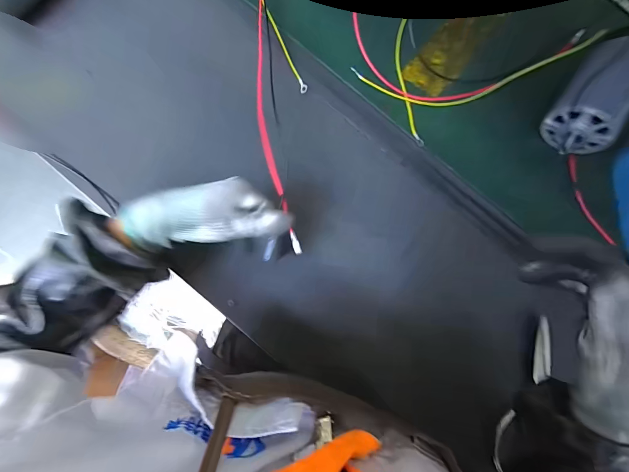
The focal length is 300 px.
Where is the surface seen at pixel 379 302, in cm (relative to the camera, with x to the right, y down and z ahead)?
(8.3, 8.5, 38.4)

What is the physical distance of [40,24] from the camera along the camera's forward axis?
396 millimetres

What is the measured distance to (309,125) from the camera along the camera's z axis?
0.403 m

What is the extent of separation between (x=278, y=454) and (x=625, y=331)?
240 millimetres

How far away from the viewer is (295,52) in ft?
1.355

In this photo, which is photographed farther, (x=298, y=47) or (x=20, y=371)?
(x=298, y=47)

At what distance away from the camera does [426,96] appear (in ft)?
1.410

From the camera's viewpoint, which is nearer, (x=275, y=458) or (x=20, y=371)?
(x=275, y=458)

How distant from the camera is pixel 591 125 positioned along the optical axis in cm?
37.3

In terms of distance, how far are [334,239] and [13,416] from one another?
1.024ft

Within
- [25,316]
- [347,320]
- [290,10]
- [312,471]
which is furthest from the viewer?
[290,10]

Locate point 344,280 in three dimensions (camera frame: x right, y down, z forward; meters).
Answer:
(0.039, 0.057, 0.382)

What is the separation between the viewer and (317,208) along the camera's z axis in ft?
1.291

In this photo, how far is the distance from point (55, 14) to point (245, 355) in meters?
0.531

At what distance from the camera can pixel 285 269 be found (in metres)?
0.380

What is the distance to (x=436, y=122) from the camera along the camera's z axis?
414 millimetres

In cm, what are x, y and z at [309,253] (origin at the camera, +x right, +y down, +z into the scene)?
(-0.6, 2.2, 38.5)

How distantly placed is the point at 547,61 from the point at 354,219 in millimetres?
336

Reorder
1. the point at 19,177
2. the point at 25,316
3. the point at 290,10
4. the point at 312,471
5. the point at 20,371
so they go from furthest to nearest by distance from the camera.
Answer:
the point at 19,177 → the point at 290,10 → the point at 25,316 → the point at 20,371 → the point at 312,471

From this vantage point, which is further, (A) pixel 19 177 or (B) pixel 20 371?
(A) pixel 19 177

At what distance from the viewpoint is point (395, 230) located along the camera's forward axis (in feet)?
1.275

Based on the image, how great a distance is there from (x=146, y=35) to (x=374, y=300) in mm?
485

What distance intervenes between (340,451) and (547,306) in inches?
13.57
